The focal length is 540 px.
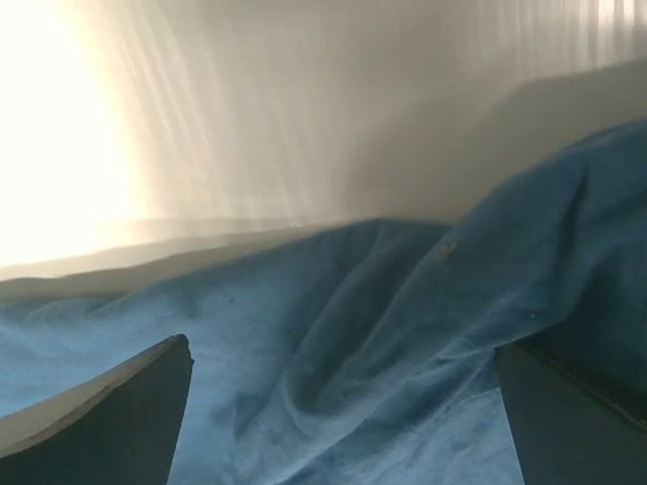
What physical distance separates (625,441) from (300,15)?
0.358ft

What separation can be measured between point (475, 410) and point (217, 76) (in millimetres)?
112

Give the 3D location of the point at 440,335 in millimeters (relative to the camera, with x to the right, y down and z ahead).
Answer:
(27, 21, 121)

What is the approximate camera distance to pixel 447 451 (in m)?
0.152

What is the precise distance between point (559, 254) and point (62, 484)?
102mm

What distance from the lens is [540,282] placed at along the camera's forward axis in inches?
4.46

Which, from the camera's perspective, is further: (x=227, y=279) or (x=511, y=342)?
(x=227, y=279)

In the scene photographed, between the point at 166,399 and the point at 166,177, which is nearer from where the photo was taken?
the point at 166,399

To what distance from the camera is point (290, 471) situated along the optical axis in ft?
0.516

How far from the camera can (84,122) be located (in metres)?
0.157

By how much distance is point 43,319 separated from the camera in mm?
182

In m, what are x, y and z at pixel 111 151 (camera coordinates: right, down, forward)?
(-0.060, -0.026, 0.159)

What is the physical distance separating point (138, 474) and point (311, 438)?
0.165 ft

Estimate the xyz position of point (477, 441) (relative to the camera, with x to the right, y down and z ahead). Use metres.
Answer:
(0.045, 0.057, 0.149)

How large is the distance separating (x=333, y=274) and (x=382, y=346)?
1.16 inches

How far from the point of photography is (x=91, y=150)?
0.161 m

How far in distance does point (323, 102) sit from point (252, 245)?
48 millimetres

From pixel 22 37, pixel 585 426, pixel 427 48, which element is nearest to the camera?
pixel 585 426

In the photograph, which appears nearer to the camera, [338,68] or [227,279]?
[338,68]

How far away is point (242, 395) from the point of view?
170 millimetres

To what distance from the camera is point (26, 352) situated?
188mm

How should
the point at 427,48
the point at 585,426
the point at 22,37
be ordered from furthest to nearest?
1. the point at 22,37
2. the point at 427,48
3. the point at 585,426

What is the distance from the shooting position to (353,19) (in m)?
0.124
